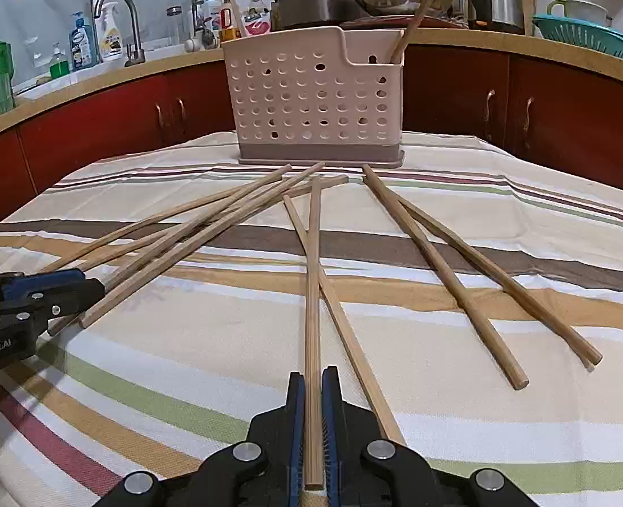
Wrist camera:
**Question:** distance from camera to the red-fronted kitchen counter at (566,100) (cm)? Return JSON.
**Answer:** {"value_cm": 45}

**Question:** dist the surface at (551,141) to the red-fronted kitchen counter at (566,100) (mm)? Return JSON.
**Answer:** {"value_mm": 88}

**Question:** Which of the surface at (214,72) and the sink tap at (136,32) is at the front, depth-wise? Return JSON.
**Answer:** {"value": "surface at (214,72)"}

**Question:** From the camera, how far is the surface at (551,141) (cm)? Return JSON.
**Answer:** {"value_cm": 51}

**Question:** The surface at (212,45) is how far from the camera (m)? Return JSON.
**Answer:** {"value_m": 1.21}

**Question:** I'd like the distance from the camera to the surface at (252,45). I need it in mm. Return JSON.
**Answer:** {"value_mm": 307}

